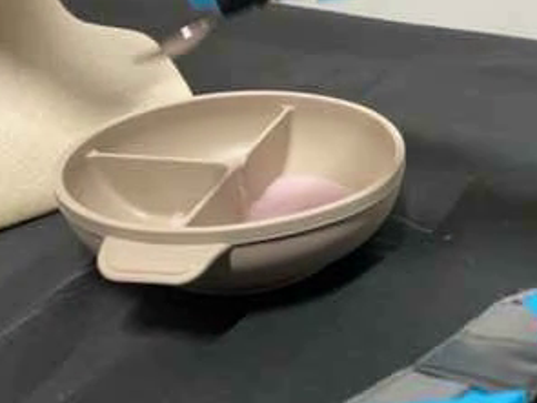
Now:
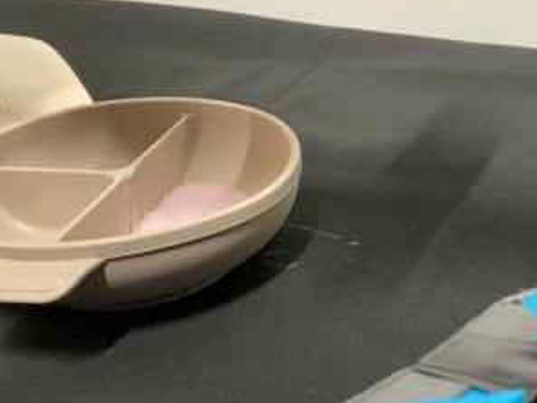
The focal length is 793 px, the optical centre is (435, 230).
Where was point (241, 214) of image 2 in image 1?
[352, 206]
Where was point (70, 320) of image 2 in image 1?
[185, 302]
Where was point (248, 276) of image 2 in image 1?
[350, 267]
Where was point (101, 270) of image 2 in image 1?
[227, 255]
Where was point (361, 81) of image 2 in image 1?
[447, 79]
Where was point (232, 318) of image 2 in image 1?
[338, 307]
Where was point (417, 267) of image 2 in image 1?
[515, 264]
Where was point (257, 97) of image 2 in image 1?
[347, 93]
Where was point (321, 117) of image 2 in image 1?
[410, 114]
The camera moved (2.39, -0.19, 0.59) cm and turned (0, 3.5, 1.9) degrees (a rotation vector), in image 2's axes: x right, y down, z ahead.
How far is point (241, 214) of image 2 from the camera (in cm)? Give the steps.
Match in image 1: (352, 206)
Lens distortion: small
With the camera's turn undone = (352, 206) rotated by (0, -3.5, -1.9) degrees = (302, 209)
Disparity in x = 302 - 241 = 61 px
Pixels from centre = 302 - 435 = -133 px
Depth = (focal length * move right - pixels from centre * move ahead) / disparity = (793 * 2.39 - (-133) * 0.59) / 61 = (1895.27 - (-78.47)) / 61 = 1973.74 / 61 = 32.4 cm
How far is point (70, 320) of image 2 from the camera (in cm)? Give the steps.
Match in image 1: (185, 302)
Lens distortion: small
With the camera's turn undone = (185, 302) rotated by (0, -3.5, -1.9) degrees = (133, 313)
Disparity in x = 133 - 70 = 63 px
Pixels from centre = 133 - 435 = -302 px
Depth = (focal length * move right - pixels from centre * move ahead) / disparity = (793 * 2.39 - (-302) * 0.59) / 63 = (1895.27 - (-178.18)) / 63 = 2073.45 / 63 = 32.9 cm
